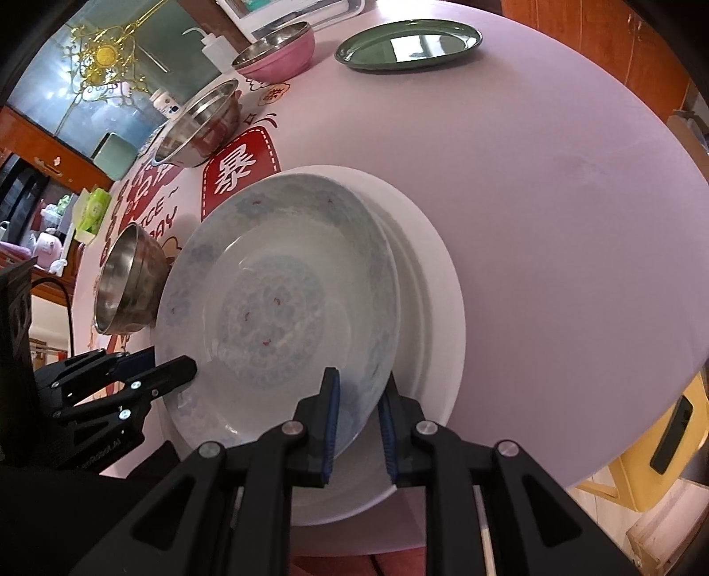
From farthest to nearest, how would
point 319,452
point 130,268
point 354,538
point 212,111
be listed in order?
point 212,111, point 130,268, point 354,538, point 319,452

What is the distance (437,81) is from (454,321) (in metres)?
0.226

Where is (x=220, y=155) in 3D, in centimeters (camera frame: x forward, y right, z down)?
(25.4, -15.9, -17.6)

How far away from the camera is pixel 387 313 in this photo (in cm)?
11.0

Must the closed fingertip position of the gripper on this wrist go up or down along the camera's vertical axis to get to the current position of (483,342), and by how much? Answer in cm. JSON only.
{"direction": "up", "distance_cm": 1.8}

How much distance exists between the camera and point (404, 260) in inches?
4.88

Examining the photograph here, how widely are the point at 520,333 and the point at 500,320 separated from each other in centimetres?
1.3

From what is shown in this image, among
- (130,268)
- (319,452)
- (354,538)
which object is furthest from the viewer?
(130,268)

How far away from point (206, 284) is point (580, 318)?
0.795ft

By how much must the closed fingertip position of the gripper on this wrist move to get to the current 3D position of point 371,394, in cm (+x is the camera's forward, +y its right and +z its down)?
(-2.8, 0.5, -0.2)

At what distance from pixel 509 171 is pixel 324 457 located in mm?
179

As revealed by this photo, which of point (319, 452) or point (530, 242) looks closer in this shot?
point (319, 452)

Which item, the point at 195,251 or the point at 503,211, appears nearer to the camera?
the point at 503,211

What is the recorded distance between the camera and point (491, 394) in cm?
11.3

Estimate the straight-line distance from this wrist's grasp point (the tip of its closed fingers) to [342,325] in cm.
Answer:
2.9

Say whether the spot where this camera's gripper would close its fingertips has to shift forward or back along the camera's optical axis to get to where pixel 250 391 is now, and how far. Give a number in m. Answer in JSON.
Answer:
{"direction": "forward", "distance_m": 0.021}

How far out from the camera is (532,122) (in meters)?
0.137

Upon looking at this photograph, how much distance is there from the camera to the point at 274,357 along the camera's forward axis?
0.150m

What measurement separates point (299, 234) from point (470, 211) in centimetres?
10.4

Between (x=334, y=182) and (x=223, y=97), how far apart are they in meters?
0.298

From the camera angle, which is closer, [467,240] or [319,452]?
[319,452]

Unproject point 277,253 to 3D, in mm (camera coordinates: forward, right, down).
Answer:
(167, -50, -33)

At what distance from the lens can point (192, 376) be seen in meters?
0.156

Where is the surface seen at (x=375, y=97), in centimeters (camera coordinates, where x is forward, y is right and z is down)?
(19.4, 1.8, -19.1)

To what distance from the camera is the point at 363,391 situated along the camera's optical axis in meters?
0.109

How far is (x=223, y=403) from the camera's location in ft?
0.503

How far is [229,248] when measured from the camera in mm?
181
